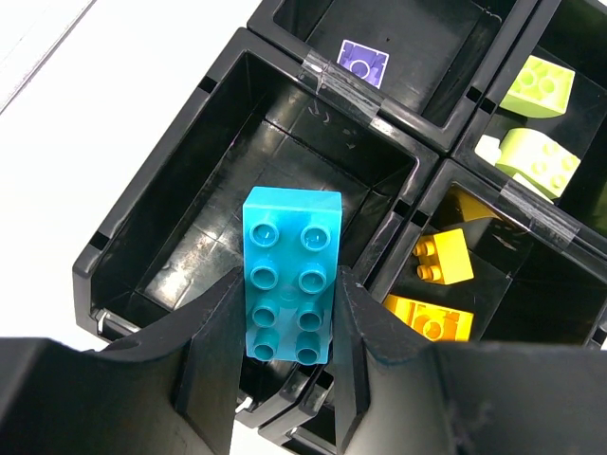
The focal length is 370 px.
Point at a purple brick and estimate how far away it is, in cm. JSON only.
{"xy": [367, 62], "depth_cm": 24.0}
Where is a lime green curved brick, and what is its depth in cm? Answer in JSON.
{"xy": [541, 90], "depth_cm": 25.0}
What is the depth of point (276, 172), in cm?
25.2
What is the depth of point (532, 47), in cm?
19.3
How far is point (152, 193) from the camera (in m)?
0.179
